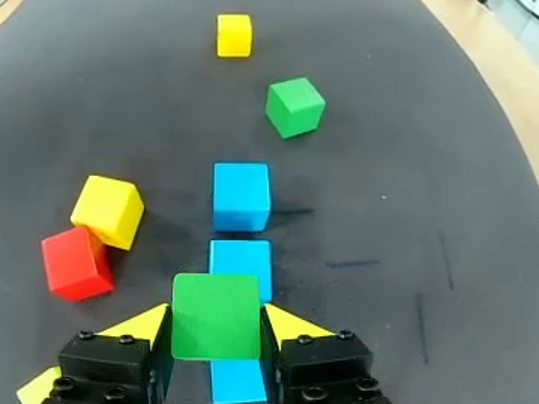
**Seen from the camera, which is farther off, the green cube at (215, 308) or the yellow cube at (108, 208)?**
The yellow cube

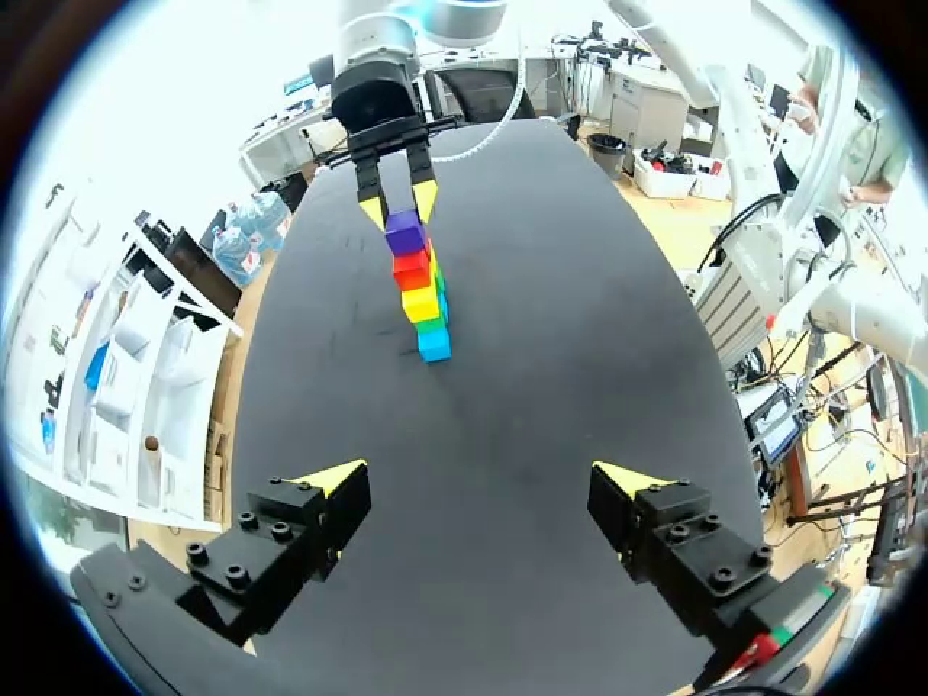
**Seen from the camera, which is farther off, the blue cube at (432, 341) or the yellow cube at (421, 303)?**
The blue cube

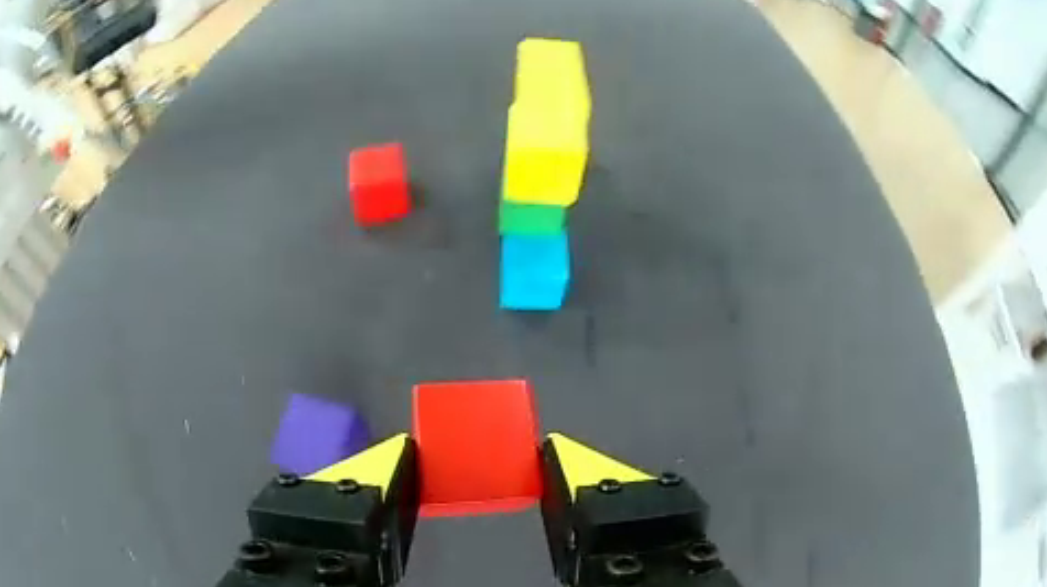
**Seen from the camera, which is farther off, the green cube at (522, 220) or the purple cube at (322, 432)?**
The green cube

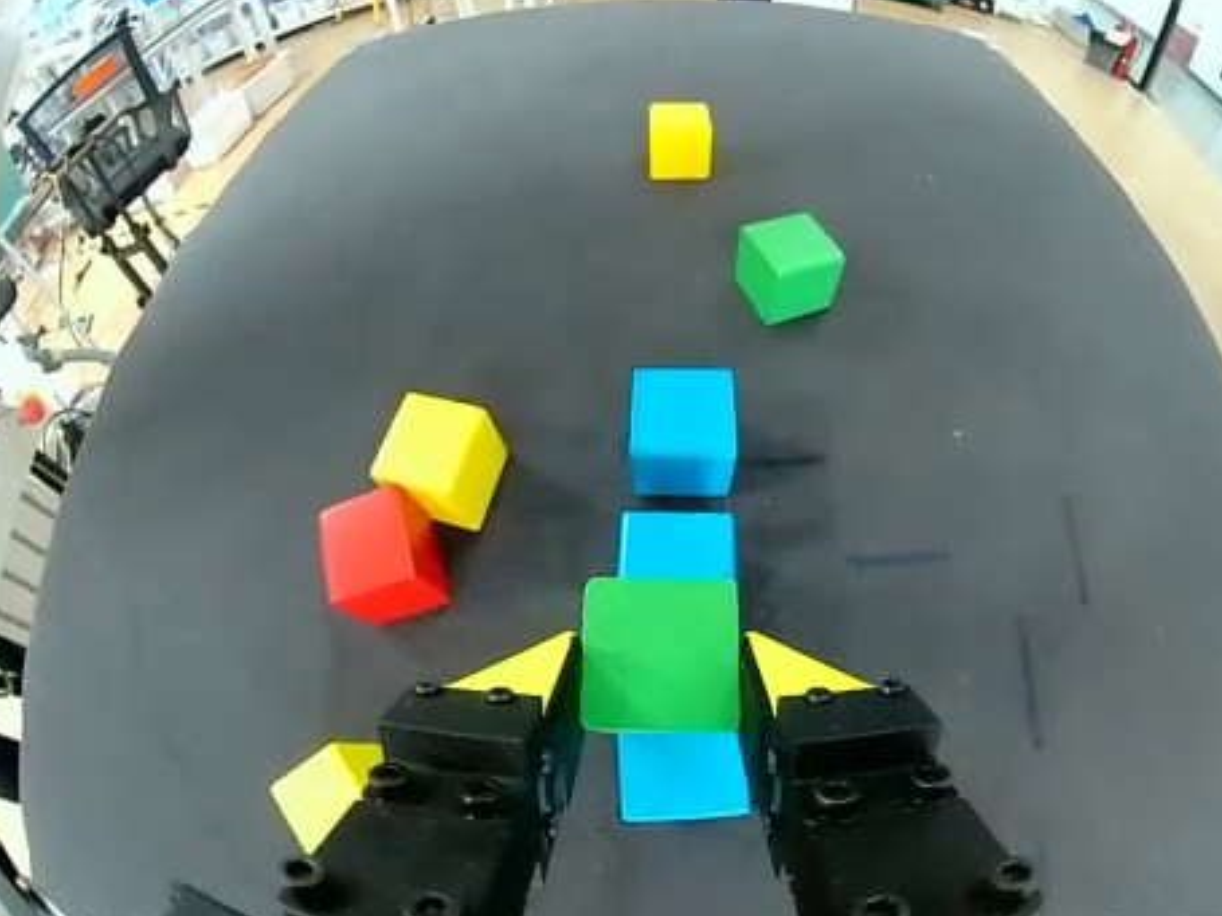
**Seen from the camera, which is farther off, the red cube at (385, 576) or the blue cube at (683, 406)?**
The blue cube

